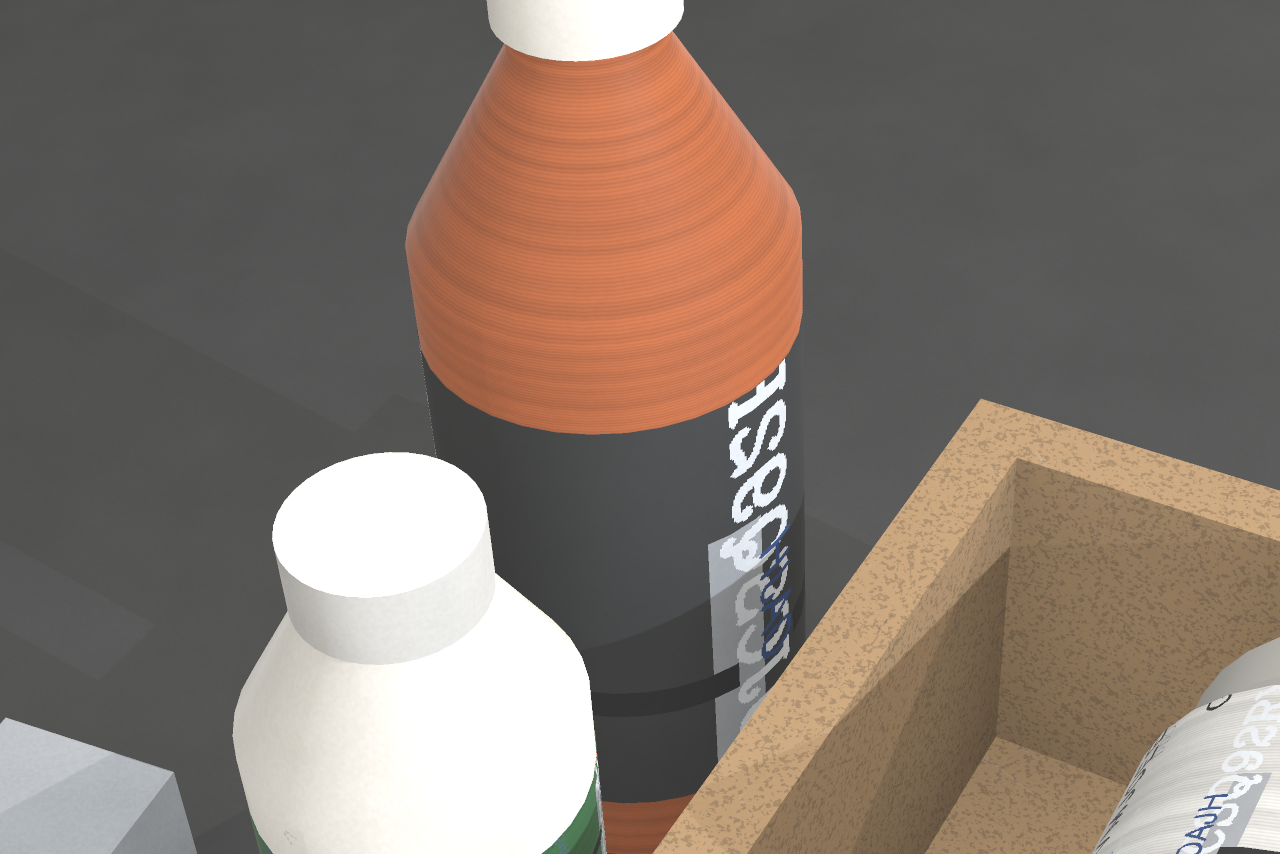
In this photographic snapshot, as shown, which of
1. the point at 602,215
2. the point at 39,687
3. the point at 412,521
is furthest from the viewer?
the point at 39,687

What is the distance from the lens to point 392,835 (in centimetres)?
30.8

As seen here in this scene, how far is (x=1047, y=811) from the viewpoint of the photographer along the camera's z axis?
1.353ft

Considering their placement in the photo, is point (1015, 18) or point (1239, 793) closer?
point (1239, 793)

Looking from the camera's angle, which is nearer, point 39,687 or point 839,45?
point 39,687

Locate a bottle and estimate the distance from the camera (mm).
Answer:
(411,682), 305 mm

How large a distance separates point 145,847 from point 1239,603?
7.78 inches

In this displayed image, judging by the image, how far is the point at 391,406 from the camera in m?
0.523

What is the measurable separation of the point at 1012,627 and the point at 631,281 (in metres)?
0.118

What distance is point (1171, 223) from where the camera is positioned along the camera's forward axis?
56.3cm

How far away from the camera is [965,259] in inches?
21.89

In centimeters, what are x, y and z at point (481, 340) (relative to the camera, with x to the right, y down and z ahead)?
(-2.5, -1.4, 34.2)

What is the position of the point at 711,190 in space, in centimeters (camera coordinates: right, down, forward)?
(1.1, -3.7, 33.8)

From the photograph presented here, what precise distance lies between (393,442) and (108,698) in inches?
3.73

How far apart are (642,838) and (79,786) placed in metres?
0.104

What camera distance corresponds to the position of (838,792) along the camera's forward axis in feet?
1.141

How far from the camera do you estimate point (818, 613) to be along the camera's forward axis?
462 mm

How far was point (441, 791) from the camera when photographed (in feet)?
1.010
